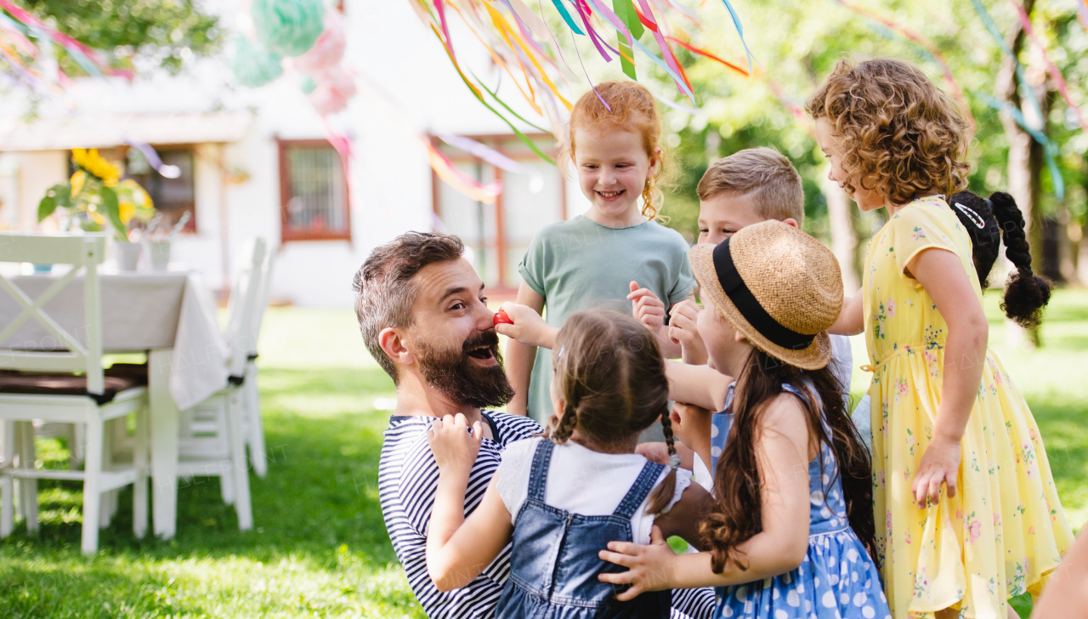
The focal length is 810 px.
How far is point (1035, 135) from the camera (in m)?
2.488
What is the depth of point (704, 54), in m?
1.777
